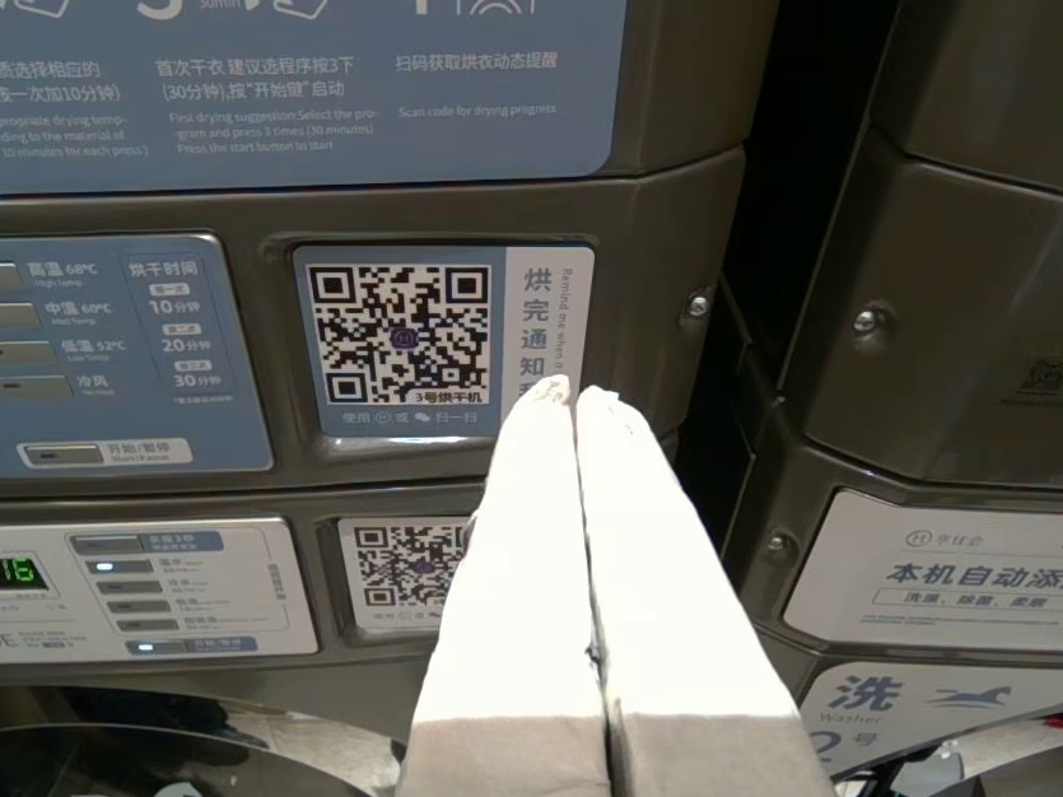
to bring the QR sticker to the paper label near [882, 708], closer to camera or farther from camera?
farther
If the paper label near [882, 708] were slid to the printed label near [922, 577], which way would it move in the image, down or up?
up
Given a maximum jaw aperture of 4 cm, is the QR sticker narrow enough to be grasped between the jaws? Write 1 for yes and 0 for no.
0
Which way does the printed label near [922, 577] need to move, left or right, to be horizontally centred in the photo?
left
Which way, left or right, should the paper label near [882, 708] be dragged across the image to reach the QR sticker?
left
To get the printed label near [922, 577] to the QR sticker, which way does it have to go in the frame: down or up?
up
